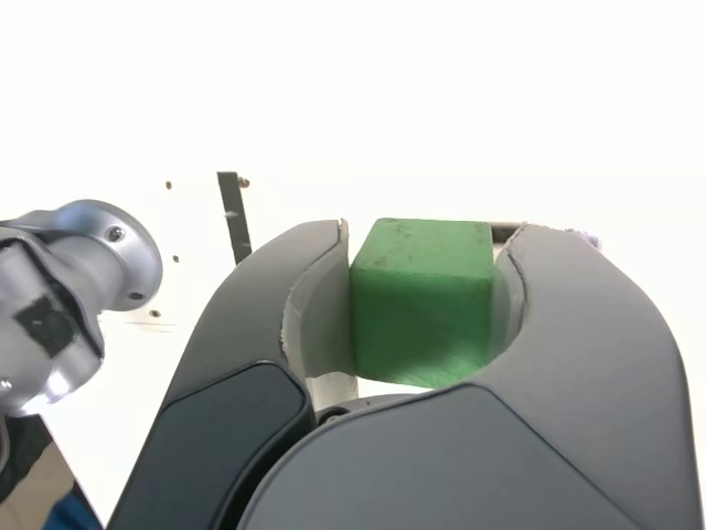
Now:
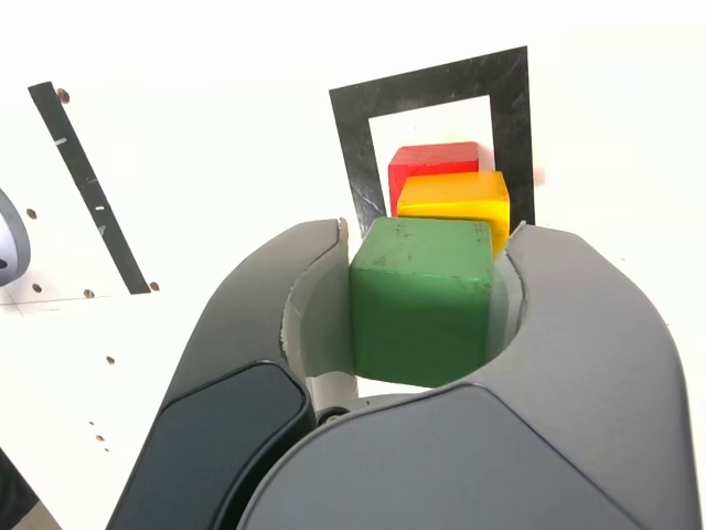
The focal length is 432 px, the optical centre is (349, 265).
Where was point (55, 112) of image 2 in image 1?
[233, 192]
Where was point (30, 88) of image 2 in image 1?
[218, 173]
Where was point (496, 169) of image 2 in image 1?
hidden
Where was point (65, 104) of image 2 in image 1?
[243, 188]
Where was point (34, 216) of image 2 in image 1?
[177, 261]
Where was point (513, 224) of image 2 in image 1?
hidden
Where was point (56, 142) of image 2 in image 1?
[226, 214]
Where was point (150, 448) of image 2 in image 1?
on the gripper
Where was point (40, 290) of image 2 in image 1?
[158, 316]
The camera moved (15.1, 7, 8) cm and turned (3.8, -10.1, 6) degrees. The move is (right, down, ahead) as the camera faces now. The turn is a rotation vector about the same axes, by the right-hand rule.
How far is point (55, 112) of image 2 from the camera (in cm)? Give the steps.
In image 1: (233, 192)
Lens distortion: small
Without the rotation = (233, 192) rotated by (-3.8, 10.1, -6) degrees = (307, 231)
Shift in x = 307 - 55 = 252 px
Pixels from centre = 307 - 349 = -42 px
Depth = (focal length · move right - pixels from centre · move ahead) / shift = (432 · 15.1 - (-42) · 8) / 252 = (6523.2 - (-336)) / 252 = 6859.2 / 252 = 27.2 cm
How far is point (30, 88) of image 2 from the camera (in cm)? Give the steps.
In image 1: (218, 173)
Lens distortion: small
Without the rotation = (218, 173) rotated by (-3.8, 10.1, -6) degrees = (292, 215)
Shift in x = 292 - 30 = 262 px
Pixels from centre = 292 - 349 = -57 px
Depth = (focal length · move right - pixels from centre · move ahead) / shift = (432 · 15.1 - (-57) · 8) / 262 = (6523.2 - (-456)) / 262 = 6979.2 / 262 = 26.6 cm
